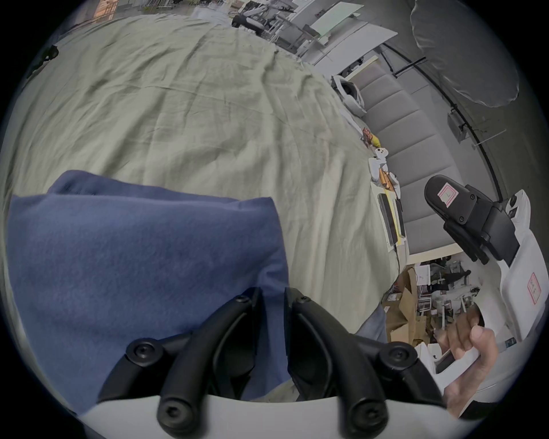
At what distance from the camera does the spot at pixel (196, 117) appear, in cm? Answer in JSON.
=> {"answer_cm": 14.6}
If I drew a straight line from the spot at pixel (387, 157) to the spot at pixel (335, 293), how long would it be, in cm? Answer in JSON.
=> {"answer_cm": 77.0}
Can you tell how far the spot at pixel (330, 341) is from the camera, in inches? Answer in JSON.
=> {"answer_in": 2.1}
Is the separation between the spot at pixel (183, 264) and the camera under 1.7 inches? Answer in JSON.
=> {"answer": false}
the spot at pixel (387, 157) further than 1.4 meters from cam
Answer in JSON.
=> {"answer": false}
